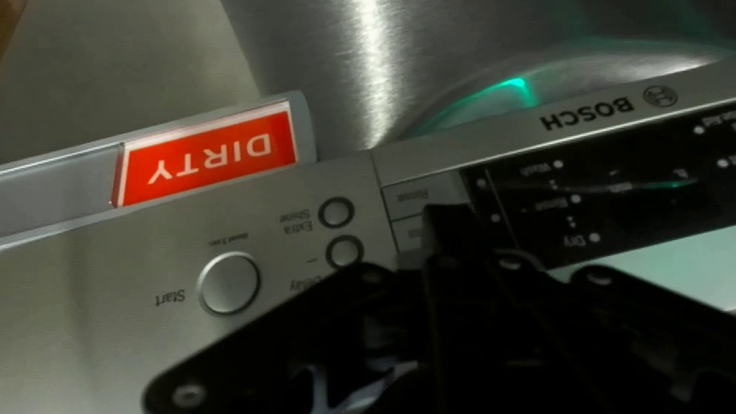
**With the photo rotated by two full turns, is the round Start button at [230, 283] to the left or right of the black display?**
left

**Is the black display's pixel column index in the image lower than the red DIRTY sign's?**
no

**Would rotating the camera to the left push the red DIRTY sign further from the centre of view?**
no

